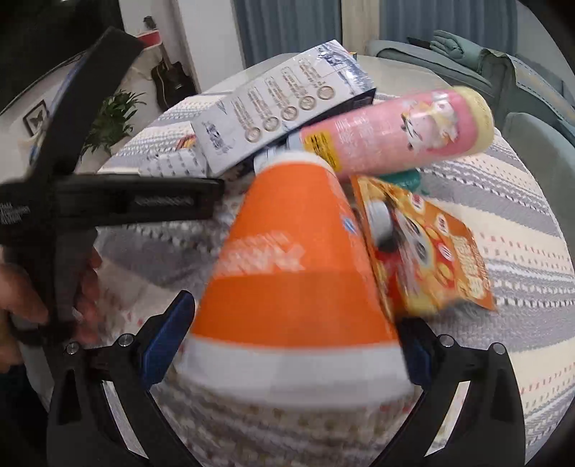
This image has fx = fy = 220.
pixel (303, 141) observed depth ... 12.7 cm
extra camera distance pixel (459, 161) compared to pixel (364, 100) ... 5.0 cm
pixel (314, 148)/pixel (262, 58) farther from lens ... Pixel (262, 58)
